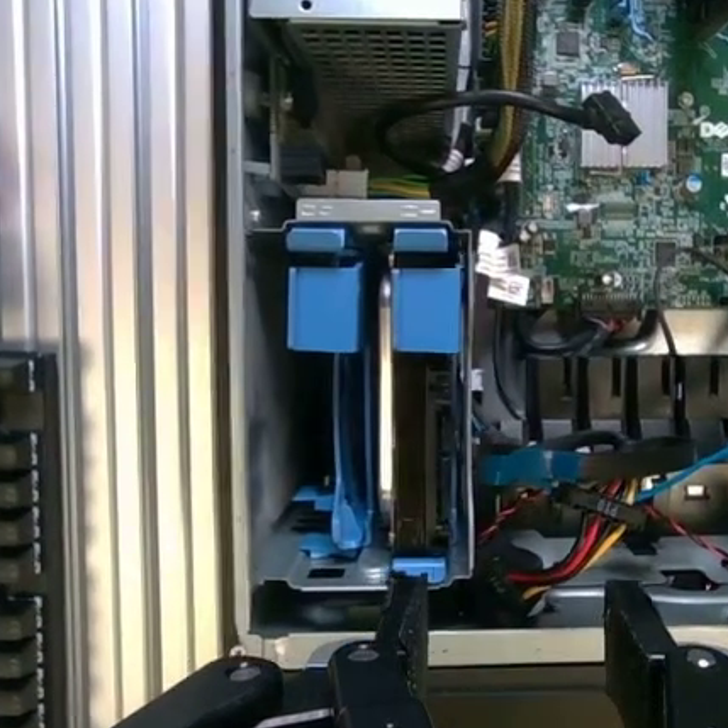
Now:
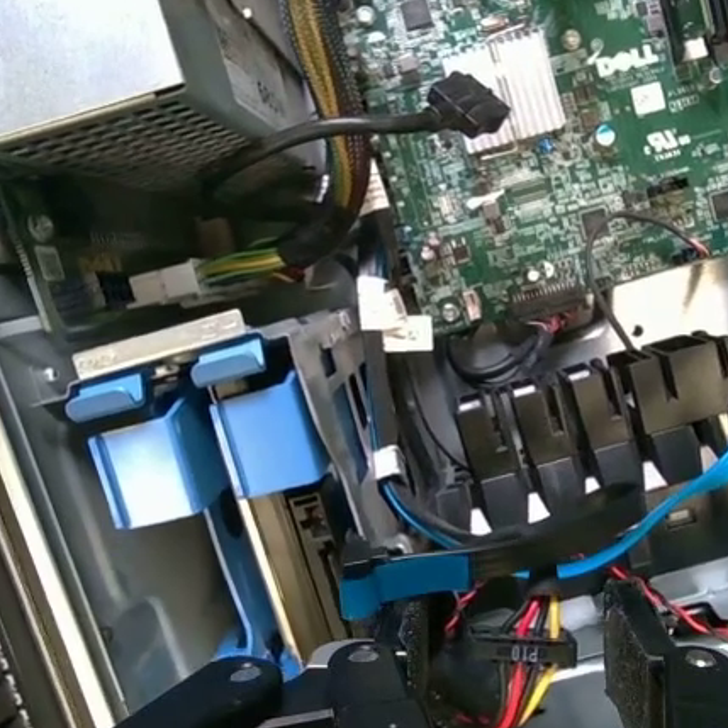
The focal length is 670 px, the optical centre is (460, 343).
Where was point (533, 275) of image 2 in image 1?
[606, 280]
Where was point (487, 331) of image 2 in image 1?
[548, 319]
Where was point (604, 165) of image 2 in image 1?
[685, 208]
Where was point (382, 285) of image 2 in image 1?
[497, 242]
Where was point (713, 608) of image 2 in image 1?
[705, 574]
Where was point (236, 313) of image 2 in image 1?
[436, 203]
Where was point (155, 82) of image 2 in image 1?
[441, 12]
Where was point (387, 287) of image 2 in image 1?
[502, 244]
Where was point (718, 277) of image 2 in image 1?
out of view
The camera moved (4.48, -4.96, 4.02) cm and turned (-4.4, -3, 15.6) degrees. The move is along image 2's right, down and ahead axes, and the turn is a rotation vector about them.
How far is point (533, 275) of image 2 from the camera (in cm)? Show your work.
In image 1: (606, 280)
Lens distortion: small
With the camera's turn undone = (606, 280) rotated by (4.4, 3, -15.6) degrees = (615, 184)
Parallax in y = 184 - 275 = -91 px
Pixels from centre = 184 - 343 = -159 px
Depth = (focal length × move down - pixels from centre × move ahead) / parallax = (670 × (-4.96) - (-159) × 4.02) / (-91) = (-3323.2 - (-639.18)) / (-91) = -2684.02 / (-91) = 29.5 cm
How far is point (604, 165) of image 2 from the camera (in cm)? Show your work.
In image 1: (685, 208)
Lens distortion: small
With the camera's turn undone = (685, 208) rotated by (4.4, 3, -15.6) degrees = (676, 88)
Parallax in y = 88 - 165 = -77 px
Pixels from centre = 88 - 343 = -255 px
Depth = (focal length × move down - pixels from centre × move ahead) / parallax = (670 × (-4.96) - (-255) × 4.02) / (-77) = (-3323.2 - (-1025.1)) / (-77) = -2298.1 / (-77) = 29.8 cm
